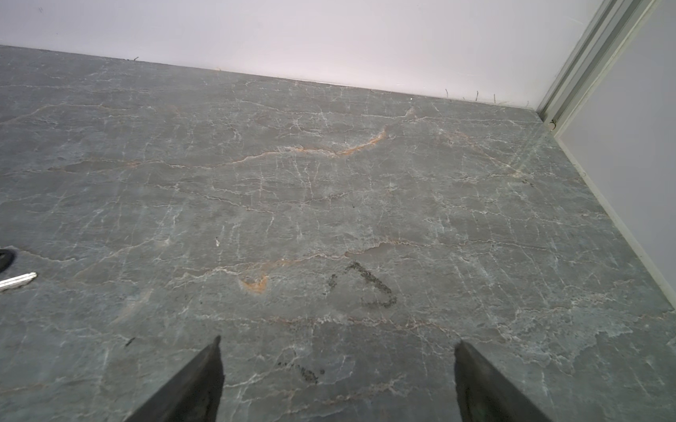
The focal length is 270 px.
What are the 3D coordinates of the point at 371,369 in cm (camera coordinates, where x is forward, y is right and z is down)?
(15.9, 2.0, 8.8)

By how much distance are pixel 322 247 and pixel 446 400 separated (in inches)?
4.70

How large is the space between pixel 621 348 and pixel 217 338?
0.865ft

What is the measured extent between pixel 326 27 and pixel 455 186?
0.27 m

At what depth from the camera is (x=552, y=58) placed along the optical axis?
364 mm

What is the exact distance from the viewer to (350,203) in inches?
9.55

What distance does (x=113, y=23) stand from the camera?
39.0 cm

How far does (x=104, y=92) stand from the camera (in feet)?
1.09

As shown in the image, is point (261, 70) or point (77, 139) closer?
point (77, 139)

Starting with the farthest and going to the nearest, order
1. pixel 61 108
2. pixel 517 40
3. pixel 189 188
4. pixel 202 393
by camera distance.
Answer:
1. pixel 517 40
2. pixel 61 108
3. pixel 189 188
4. pixel 202 393

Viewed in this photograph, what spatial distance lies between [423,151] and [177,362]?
11.05 inches

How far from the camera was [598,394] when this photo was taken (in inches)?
6.33

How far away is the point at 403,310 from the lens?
0.605 ft

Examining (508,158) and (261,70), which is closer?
(508,158)

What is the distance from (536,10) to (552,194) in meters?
0.23

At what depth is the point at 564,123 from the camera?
1.262ft

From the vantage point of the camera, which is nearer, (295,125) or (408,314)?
(408,314)

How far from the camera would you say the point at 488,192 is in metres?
0.27

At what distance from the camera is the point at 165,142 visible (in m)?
0.28

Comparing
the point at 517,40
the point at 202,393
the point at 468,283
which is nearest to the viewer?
the point at 202,393

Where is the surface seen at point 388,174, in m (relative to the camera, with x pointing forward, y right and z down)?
(0.272, 0.052, -0.034)

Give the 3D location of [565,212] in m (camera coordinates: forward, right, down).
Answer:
(0.258, 0.219, 0.002)

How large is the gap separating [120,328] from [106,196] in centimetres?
12.1
